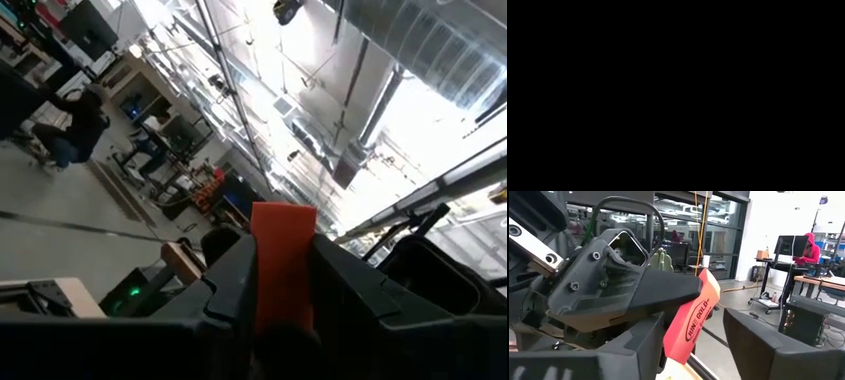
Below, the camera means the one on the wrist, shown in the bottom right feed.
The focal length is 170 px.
Prompt: What distance lies between the orange-red eraser @ (692, 322) and the tips of the gripper?
Response: 1.3 centimeters

